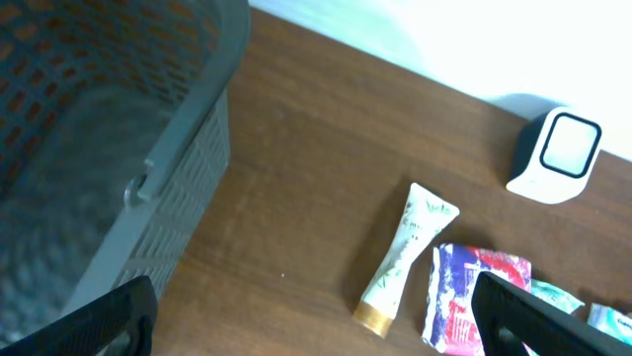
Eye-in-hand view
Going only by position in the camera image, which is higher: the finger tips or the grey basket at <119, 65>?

The grey basket at <119, 65>

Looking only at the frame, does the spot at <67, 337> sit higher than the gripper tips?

No

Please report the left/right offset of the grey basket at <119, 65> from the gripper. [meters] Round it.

Left: 0.25 m

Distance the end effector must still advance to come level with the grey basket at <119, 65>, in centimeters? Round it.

36 cm

